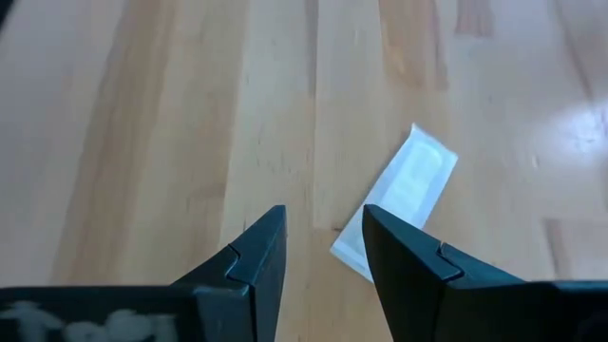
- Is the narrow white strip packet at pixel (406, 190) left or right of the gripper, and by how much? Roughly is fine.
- Approximately 5 centimetres right.
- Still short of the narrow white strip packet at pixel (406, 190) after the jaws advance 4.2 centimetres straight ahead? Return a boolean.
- True
